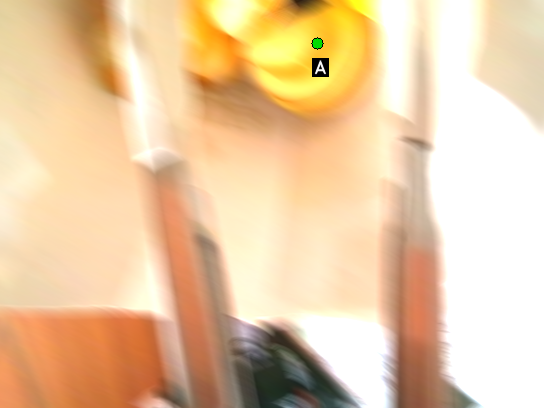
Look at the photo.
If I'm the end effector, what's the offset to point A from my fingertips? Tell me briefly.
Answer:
0.1 cm to the left, 7.5 cm up and 13.9 cm forward.
